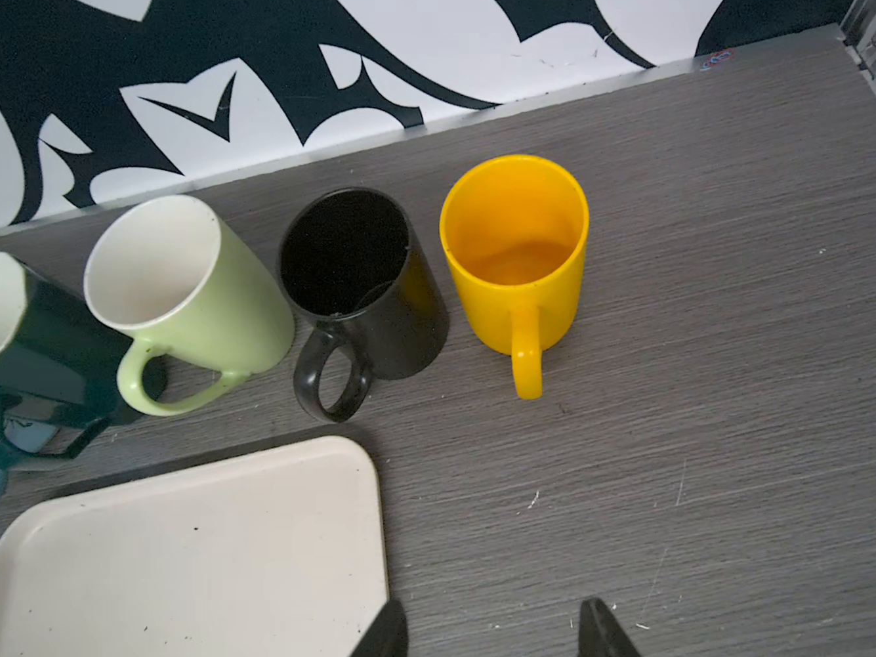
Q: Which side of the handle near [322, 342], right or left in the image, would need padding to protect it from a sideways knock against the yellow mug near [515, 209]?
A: right
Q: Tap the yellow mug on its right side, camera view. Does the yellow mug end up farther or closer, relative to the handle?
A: closer
